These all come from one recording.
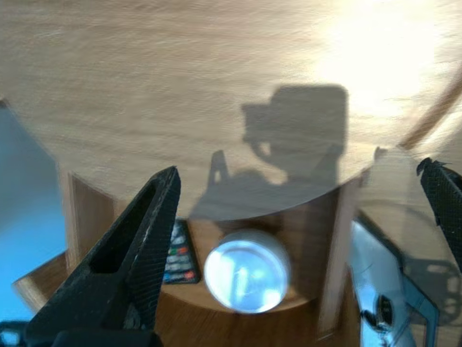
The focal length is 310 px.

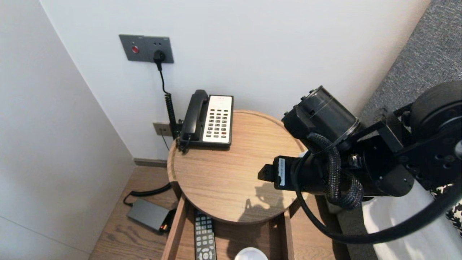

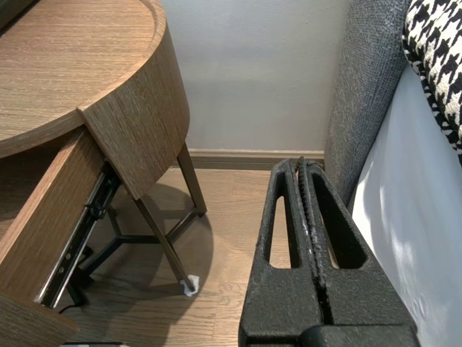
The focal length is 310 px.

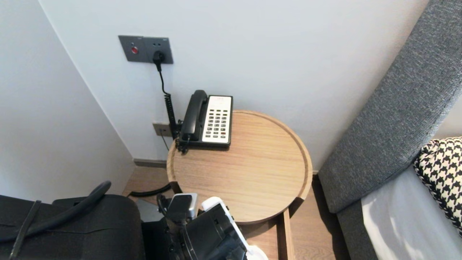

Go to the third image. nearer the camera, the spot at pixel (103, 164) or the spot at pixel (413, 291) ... The spot at pixel (413, 291).
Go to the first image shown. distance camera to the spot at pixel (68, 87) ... 24cm.
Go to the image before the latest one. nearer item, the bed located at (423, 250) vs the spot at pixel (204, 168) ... The bed located at (423, 250).
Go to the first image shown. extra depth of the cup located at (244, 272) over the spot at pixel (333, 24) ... 9cm.
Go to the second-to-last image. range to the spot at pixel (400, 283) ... 31cm.
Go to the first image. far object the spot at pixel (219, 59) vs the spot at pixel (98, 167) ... The spot at pixel (98, 167).
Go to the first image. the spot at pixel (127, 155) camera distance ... 24cm.
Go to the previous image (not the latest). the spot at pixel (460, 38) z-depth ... 16cm.
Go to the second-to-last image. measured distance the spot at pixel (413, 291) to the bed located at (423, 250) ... 5cm.
